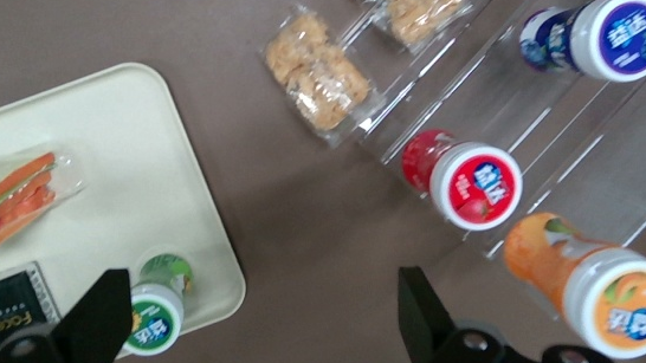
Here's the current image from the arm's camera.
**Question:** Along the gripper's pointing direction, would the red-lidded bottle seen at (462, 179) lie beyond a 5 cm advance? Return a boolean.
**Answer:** True

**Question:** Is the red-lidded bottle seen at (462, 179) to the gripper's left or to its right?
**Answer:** Right.

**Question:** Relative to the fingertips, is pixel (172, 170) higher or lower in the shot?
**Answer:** Higher.

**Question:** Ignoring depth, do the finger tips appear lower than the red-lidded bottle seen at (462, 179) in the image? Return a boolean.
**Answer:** True.

